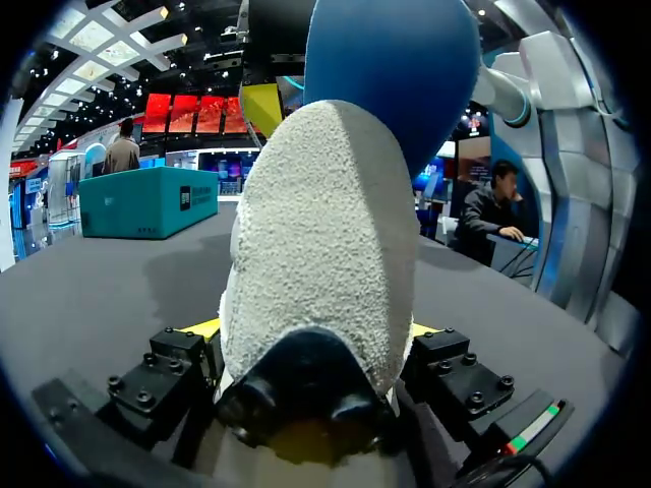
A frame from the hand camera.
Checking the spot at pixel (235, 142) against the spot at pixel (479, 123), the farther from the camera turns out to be the spot at pixel (235, 142).
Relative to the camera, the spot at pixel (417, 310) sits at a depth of 186 mm.
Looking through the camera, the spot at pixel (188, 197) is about 438 mm away.
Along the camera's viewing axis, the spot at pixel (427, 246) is 437 mm out.
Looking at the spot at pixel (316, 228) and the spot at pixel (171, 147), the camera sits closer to the spot at pixel (316, 228).
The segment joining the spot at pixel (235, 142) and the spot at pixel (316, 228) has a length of 5328 mm.
